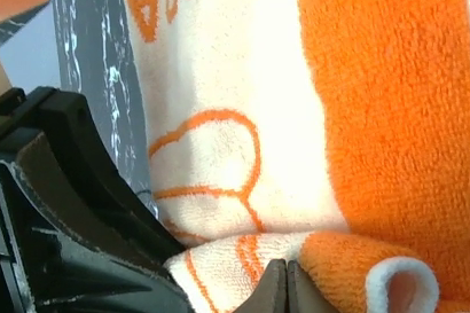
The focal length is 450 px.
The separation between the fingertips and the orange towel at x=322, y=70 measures 6.4 cm.
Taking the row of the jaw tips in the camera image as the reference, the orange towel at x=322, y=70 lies above it.
